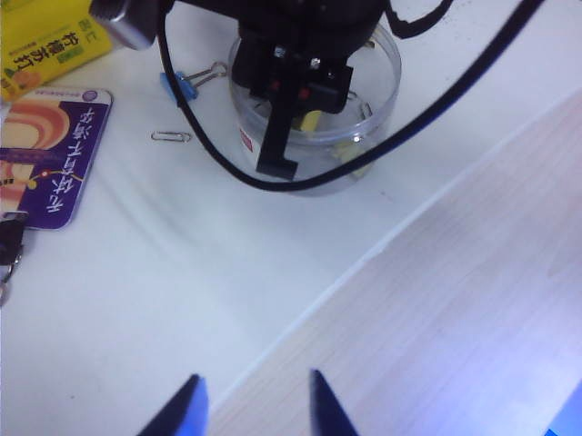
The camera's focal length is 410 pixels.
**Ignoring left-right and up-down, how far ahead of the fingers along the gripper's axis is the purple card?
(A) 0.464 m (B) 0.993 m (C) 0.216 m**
(C)

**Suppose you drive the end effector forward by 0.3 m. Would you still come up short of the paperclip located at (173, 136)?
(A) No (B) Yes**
(A)

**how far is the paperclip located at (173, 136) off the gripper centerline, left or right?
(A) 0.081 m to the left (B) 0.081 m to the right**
(A)

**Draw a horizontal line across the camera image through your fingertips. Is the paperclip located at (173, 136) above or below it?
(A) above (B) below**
(A)

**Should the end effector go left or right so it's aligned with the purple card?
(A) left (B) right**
(A)

